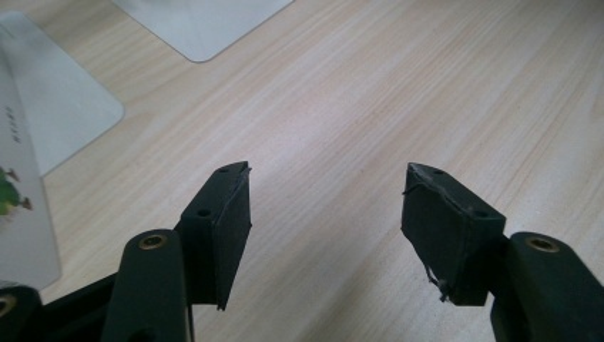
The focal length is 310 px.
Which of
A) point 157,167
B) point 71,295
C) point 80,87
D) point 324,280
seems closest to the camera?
point 71,295

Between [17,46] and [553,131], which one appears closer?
[553,131]

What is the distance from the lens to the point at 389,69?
0.178 metres

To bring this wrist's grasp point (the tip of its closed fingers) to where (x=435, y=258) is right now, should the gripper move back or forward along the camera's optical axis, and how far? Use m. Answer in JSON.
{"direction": "back", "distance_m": 0.029}

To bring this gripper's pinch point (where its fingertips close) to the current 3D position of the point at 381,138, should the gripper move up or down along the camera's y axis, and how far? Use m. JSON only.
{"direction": "up", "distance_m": 0.022}

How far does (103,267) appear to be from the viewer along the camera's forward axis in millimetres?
129

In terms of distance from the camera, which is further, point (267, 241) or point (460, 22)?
point (460, 22)

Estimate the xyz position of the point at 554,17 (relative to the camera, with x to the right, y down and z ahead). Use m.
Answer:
(0.164, -0.098, 0.197)

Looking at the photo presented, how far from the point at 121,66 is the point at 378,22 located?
162 millimetres

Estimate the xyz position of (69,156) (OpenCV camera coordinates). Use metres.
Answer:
(-0.118, -0.007, 0.155)

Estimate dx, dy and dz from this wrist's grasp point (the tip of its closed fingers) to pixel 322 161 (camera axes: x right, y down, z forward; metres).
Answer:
(0.000, -0.011, 0.037)

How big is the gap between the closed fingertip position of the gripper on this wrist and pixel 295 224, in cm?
3.1

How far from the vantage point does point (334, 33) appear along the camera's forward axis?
194mm

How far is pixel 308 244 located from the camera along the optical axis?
0.130 m

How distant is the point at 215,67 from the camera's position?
18.2 centimetres

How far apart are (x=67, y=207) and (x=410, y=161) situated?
16.3cm

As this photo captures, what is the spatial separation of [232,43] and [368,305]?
165 mm

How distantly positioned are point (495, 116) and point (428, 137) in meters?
0.040

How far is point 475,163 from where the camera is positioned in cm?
14.6

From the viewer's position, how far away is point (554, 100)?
0.165 m

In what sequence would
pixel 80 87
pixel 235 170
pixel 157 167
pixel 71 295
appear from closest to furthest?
pixel 71 295 → pixel 235 170 → pixel 157 167 → pixel 80 87

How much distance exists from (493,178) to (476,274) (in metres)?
0.087

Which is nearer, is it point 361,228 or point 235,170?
point 235,170

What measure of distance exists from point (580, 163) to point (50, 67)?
294mm

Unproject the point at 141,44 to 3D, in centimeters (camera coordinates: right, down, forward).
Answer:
(-10.1, -7.9, 19.4)

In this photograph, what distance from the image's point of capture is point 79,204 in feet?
0.469

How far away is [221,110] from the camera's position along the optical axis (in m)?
0.167
